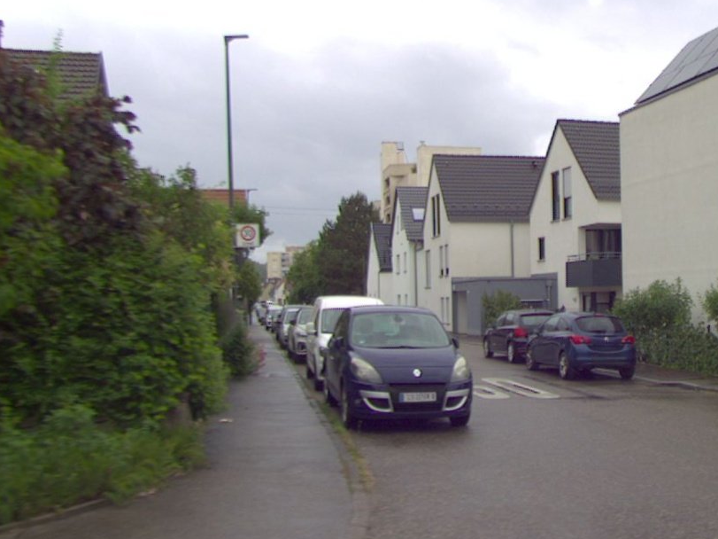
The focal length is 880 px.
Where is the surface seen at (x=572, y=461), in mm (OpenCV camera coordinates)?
(2234, 1929, 8925)

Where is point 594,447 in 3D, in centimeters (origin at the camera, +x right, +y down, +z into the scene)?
(274, 198, 988)

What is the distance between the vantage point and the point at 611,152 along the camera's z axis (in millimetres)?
38026

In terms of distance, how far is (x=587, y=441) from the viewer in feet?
33.2

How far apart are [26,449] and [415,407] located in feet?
17.4

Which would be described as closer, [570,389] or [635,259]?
[570,389]

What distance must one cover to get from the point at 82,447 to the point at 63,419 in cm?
44

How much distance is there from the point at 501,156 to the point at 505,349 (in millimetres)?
27474

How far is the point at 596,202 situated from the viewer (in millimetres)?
36164

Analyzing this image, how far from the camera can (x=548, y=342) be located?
64.5 ft

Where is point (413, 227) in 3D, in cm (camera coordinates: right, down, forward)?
(370, -267, 5798)

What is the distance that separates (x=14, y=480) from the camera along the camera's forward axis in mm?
6729

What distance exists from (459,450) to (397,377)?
5.96 feet

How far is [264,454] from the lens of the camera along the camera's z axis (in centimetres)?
938

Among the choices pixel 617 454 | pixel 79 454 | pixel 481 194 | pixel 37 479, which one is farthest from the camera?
pixel 481 194

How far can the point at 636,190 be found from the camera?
26140mm

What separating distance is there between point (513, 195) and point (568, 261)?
10.4 meters

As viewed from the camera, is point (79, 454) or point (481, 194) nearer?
point (79, 454)

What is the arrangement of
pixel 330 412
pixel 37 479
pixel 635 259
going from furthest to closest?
1. pixel 635 259
2. pixel 330 412
3. pixel 37 479

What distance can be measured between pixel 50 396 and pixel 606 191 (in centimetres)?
3083

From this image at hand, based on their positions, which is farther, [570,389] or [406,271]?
[406,271]

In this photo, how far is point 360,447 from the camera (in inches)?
395

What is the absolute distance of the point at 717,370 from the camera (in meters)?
18.8
